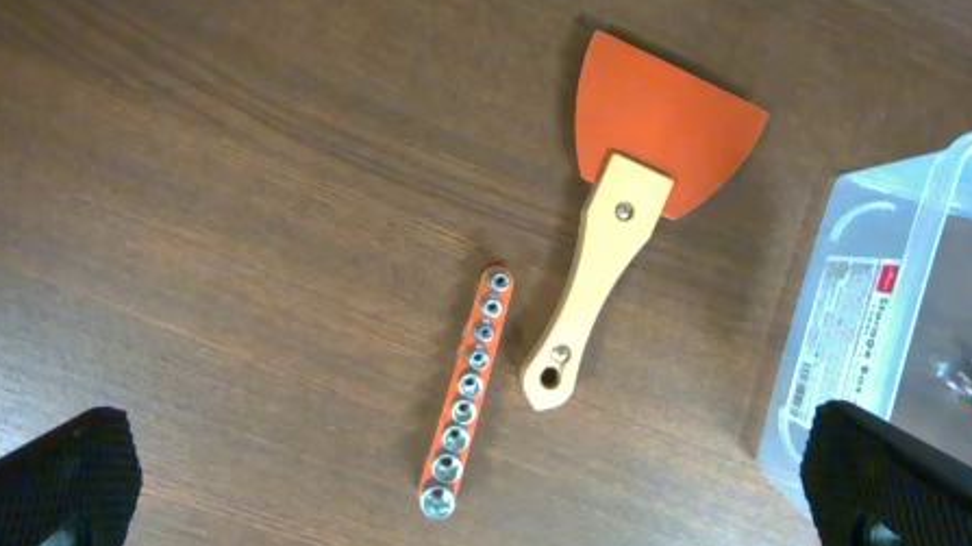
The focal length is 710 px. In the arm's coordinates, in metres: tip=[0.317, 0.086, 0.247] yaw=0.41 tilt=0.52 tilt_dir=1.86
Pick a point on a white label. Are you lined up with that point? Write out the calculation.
White label: pixel (844, 355)
Where the gripper would land: (439, 293)
Gap right in the picture ≈ 0.174 m
Gap up in the picture ≈ -0.022 m
Picture right, in the arm's axes = (cos(yaw), sin(yaw)) = (cos(0.41), sin(0.41)) = (0.917, 0.399)
Picture up, in the arm's axes = (-sin(yaw), cos(yaw)) = (-0.399, 0.917)
Move = gap right * picture right + gap up * picture up = 0.174 * (0.917, 0.399) + (-0.022) * (-0.399, 0.917) = (0.168, 0.049) m
New position = tip + move = (0.317, 0.086) + (0.168, 0.049) = (0.485, 0.135) m
Distance to move = sqrt(0.168^2 + 0.049^2) = 0.175 m
Lined up (within 0.02 m)? 0.175 >= 0.02, so no
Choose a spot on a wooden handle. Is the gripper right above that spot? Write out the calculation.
Wooden handle: pixel (631, 192)
Where the gripper would land: (439, 293)
Gap right in the picture ≈ 0.094 m
Gap up in the picture ≈ 0.050 m
Picture right, in the arm's axes = (cos(yaw), sin(yaw)) = (cos(0.41), sin(0.41)) = (0.917, 0.399)
Picture up, in the arm's axes = (-sin(yaw), cos(yaw)) = (-0.399, 0.917)
Move = gap right * picture right + gap up * picture up = 0.094 * (0.917, 0.399) + 0.050 * (-0.399, 0.917) = (0.066, 0.083) m
New position = tip + move = (0.317, 0.086) + (0.066, 0.083) = (0.383, 0.169) m
Distance to move = sqrt(0.066^2 + 0.083^2) = 0.106 m
Lined up (within 0.02 m)? 0.106 >= 0.02, so no
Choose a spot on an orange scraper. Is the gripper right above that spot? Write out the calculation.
Orange scraper: pixel (664, 129)
Where the gripper would land: (439, 293)
Gap right in the picture ≈ 0.111 m
Gap up in the picture ≈ 0.082 m
Picture right, in the arm's axes = (cos(yaw), sin(yaw)) = (cos(0.41), sin(0.41)) = (0.917, 0.399)
Picture up, in the arm's axes = (-sin(yaw), cos(yaw)) = (-0.399, 0.917)
Move = gap right * picture right + gap up * picture up = 0.111 * (0.917, 0.399) + 0.082 * (-0.399, 0.917) = (0.069, 0.119) m
New position = tip + move = (0.317, 0.086) + (0.069, 0.119) = (0.386, 0.205) m
Distance to move = sqrt(0.069^2 + 0.119^2) = 0.138 m
Lined up (within 0.02 m)? 0.138 >= 0.02, so no
